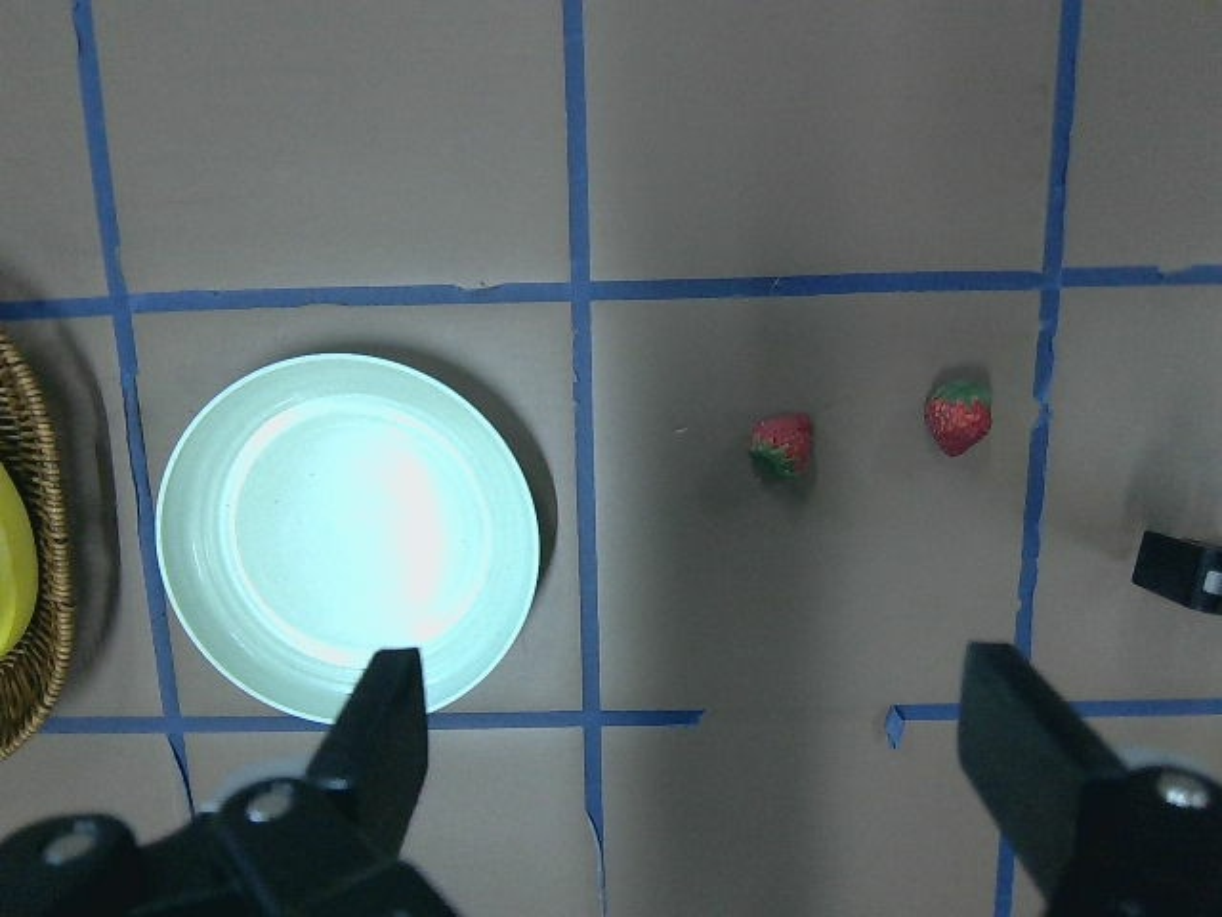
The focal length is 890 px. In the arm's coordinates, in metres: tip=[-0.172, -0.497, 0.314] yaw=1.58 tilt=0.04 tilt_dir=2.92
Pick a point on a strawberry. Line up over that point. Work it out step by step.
Strawberry: at (957, 409)
Spot straight below the gripper: (657, 427)
Gap right in the image ≈ 0.146 m
Gap up in the image ≈ 0.011 m
Image right, in the arm's axes = (cos(yaw), sin(yaw)) = (cos(1.58), sin(1.58)) = (-0.009, 1.000)
Image up, in the arm's axes = (-sin(yaw), cos(yaw)) = (-1.000, -0.009)
Move = gap right · image right + gap up · image up = 0.146 · (-0.009, 1.000) + 0.011 · (-1.000, -0.009) = (-0.012, 0.146) m
New position = tip + move = (-0.172, -0.497) + (-0.012, 0.146) = (-0.184, -0.351) m
Distance to move = √((-0.012)² + 0.146²) = 0.146 m
Already lined up (within 0.02 m)? 0.146 ≥ 0.02, so no
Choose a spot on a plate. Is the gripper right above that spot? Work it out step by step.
Plate: at (346, 511)
Spot straight below the gripper: (657, 427)
Gap right in the image ≈ -0.164 m
Gap up in the image ≈ -0.041 m
Image right, in the arm's axes = (cos(yaw), sin(yaw)) = (cos(1.58), sin(1.58)) = (-0.009, 1.000)
Image up, in the arm's axes = (-sin(yaw), cos(yaw)) = (-1.000, -0.009)
Move = gap right · image right + gap up · image up = -0.164 · (-0.009, 1.000) + (-0.041) · (-1.000, -0.009) = (0.042, -0.164) m
New position = tip + move = (-0.172, -0.497) + (0.042, -0.164) = (-0.130, -0.661) m
Distance to move = √(0.042² + (-0.164)²) = 0.169 m
Lined up (within 0.02 m)? 0.169 ≥ 0.02, so no
